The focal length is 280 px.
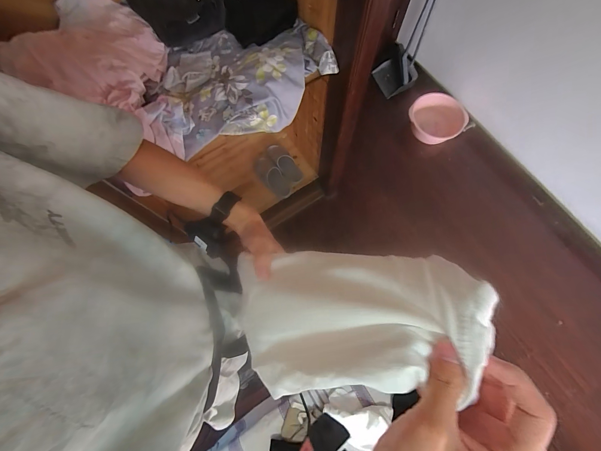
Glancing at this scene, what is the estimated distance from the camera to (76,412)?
21.5cm

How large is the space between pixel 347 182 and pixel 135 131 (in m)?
1.476

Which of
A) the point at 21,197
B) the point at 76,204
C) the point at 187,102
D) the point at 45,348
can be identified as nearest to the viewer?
the point at 45,348

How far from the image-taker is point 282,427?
0.946 m

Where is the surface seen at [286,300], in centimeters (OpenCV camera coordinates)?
(-1.5, 8.0, 29.7)

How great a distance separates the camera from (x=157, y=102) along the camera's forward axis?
29.41 inches

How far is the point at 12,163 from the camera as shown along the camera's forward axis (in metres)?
0.234

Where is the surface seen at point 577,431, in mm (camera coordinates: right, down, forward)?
(1320, 981, 1330)

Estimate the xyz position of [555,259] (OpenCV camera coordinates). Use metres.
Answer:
(1.304, 0.173, 1.424)

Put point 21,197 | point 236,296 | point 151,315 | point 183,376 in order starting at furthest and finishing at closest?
point 236,296, point 183,376, point 151,315, point 21,197

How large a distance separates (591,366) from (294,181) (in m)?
1.755

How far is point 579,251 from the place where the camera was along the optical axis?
1.492 m

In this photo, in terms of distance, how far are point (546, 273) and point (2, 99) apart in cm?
193.6

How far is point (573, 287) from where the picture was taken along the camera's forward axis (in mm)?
1407

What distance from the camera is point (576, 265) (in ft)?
4.769

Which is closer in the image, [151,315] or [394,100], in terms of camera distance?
[151,315]

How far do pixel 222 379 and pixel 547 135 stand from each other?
2139 mm

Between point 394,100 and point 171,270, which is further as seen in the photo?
point 394,100

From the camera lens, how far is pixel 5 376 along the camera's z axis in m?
0.182

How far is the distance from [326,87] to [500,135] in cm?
148.1

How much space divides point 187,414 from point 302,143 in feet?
4.254

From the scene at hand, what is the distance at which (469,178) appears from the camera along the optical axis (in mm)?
1612

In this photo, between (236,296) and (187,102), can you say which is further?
(187,102)
